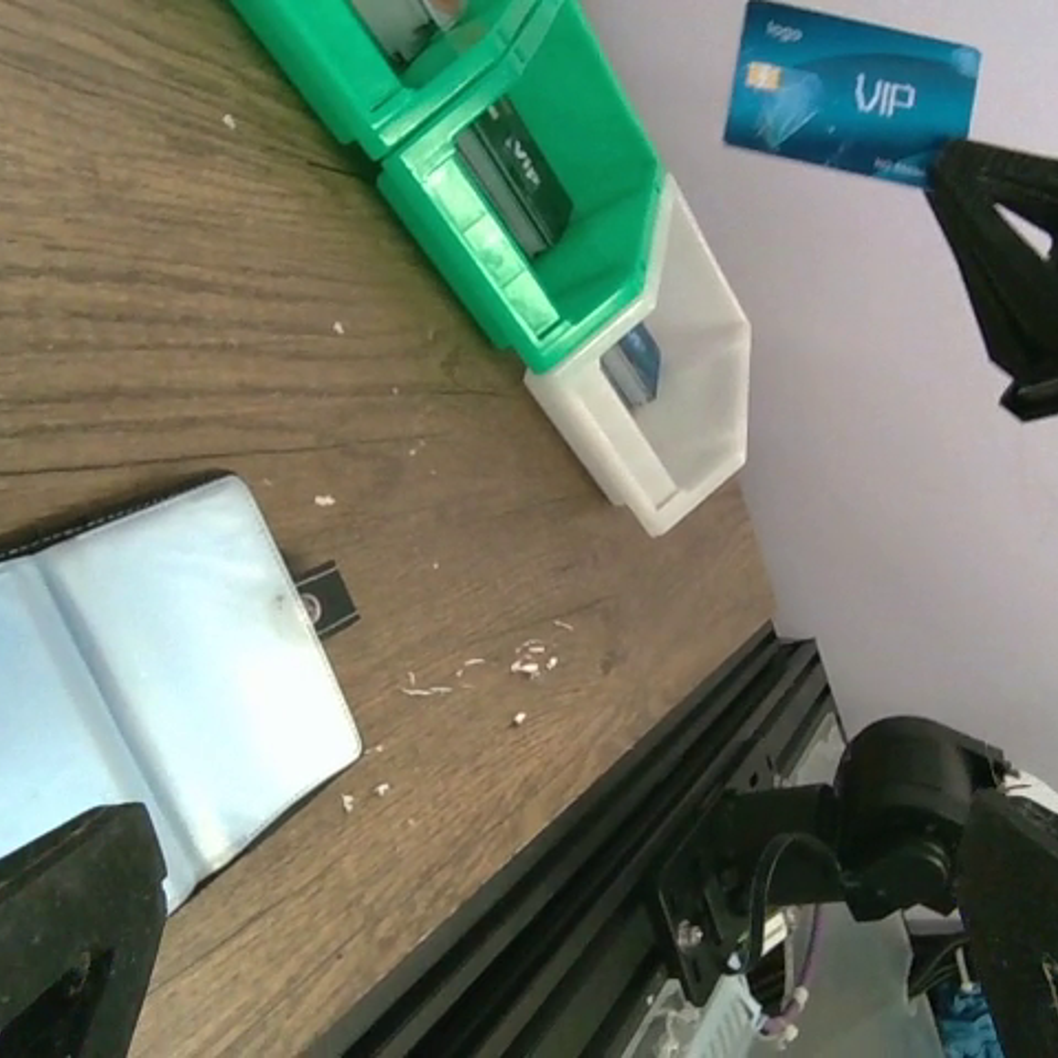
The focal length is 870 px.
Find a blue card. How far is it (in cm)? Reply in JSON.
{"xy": [858, 98], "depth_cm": 29.4}
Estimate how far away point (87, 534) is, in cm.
22.2
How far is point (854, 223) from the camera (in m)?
0.707
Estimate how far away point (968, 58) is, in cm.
29.6
